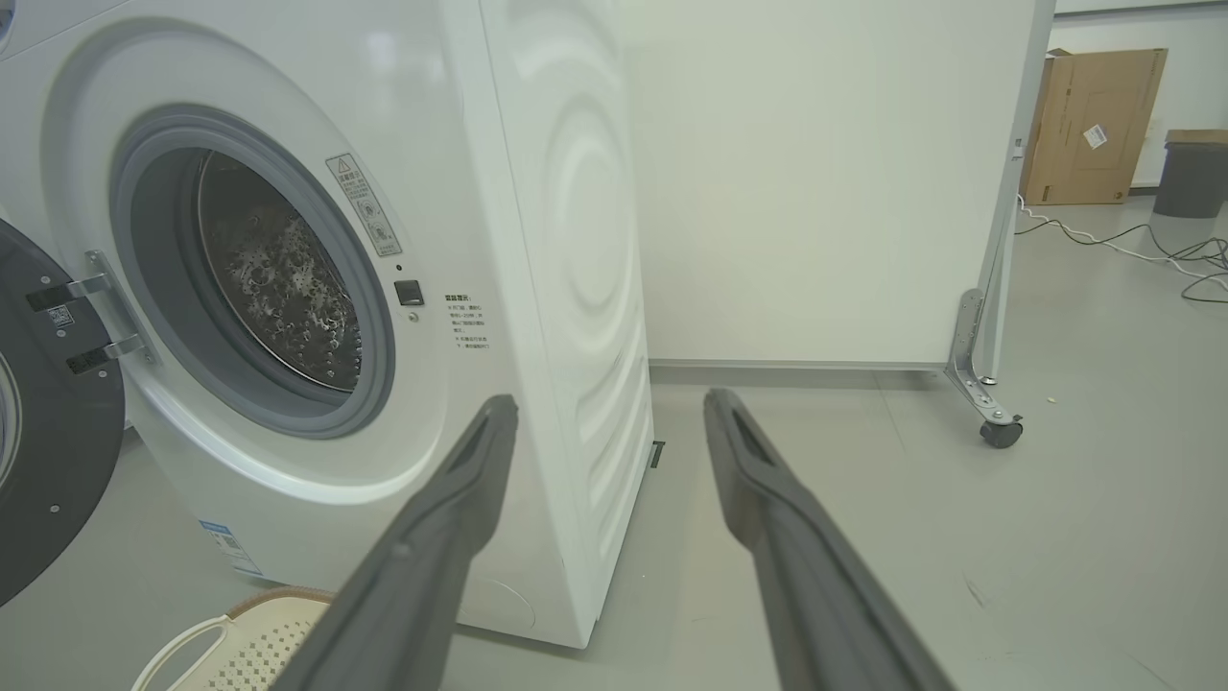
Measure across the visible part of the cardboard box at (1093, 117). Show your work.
Physical size ≈ 56.3 cm
Endpoints: (1076, 203), (1107, 52)
Size in the image = √((1107 − 1076)² + (203 − 52)²) = 154 px
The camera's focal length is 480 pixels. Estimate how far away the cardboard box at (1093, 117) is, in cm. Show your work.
Distance from the camera = focal length × physical size ÷ size in the image = 480 × 56.3 ÷ 154 = 175.5 cm
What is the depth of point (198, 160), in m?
0.48
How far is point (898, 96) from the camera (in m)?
0.81
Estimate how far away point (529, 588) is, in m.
0.52
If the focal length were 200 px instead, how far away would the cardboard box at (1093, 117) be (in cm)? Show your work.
Distance from the camera = focal length × physical size ÷ size in the image = 200 × 56.3 ÷ 154 = 73.1 cm
